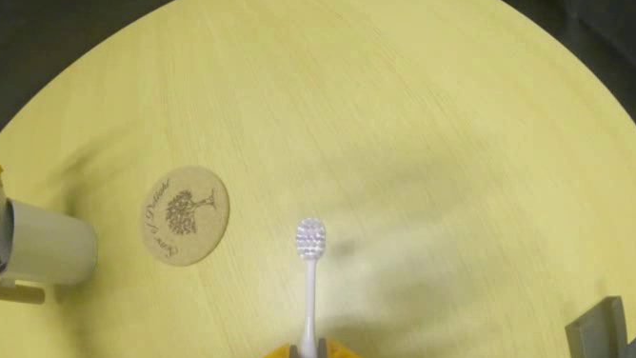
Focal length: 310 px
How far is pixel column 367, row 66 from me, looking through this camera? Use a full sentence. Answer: In camera coordinates, pixel column 367, row 66 has a depth of 28.6 cm.
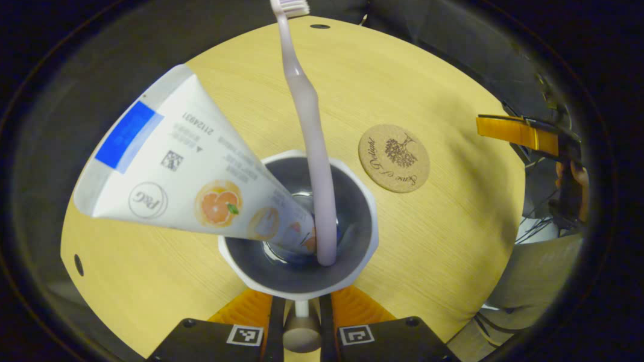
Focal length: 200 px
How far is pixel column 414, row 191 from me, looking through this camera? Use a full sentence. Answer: In camera coordinates, pixel column 414, row 191 has a depth of 21.1 cm.
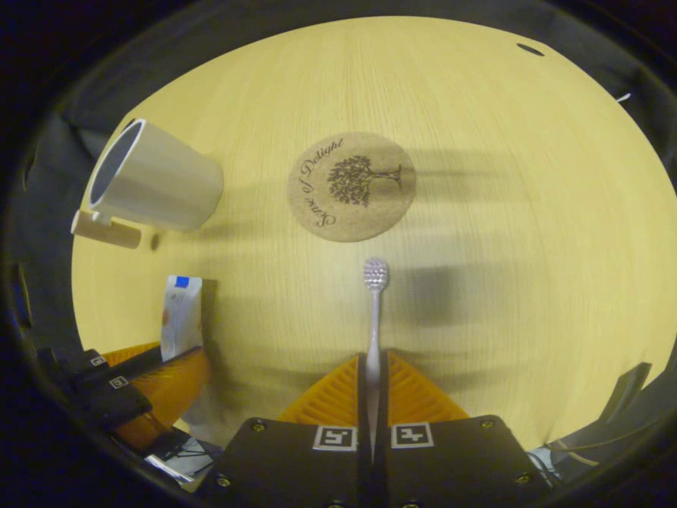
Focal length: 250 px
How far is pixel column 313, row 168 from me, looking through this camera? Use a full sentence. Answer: In camera coordinates, pixel column 313, row 168 has a depth of 17.8 cm.
